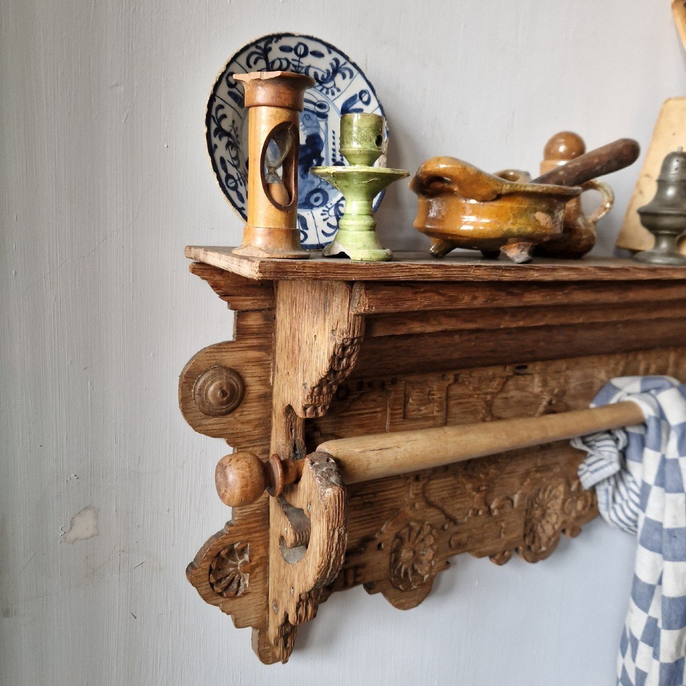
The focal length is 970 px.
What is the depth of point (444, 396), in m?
1.099
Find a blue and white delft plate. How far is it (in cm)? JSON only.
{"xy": [314, 124], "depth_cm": 101.1}
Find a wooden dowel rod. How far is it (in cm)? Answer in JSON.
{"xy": [467, 442], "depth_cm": 101.1}
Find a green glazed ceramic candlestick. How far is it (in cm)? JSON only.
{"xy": [359, 188], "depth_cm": 85.7}
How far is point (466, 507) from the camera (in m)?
1.159
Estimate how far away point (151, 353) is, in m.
0.987
